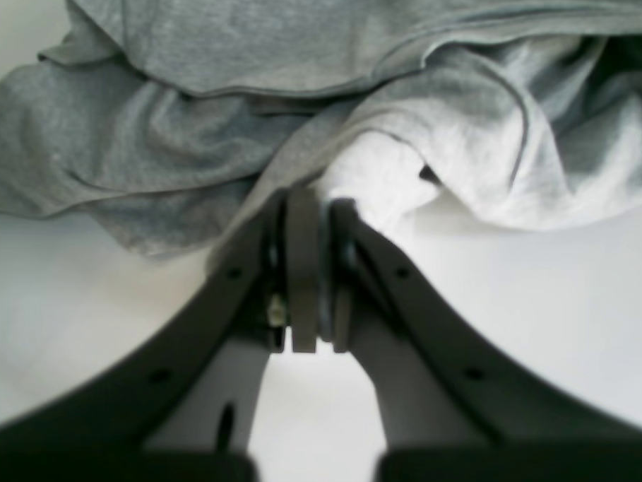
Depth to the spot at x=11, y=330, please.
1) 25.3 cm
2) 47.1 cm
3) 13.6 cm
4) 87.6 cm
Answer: 1
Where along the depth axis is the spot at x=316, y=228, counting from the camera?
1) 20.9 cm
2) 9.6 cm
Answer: 2
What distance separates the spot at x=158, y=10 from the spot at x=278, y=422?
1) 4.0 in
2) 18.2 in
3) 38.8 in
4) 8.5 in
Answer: 4
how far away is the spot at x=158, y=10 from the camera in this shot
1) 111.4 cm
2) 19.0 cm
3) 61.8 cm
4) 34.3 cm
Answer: 2
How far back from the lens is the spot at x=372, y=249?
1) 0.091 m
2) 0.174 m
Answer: 1
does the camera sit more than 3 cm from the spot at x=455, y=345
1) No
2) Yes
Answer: 2
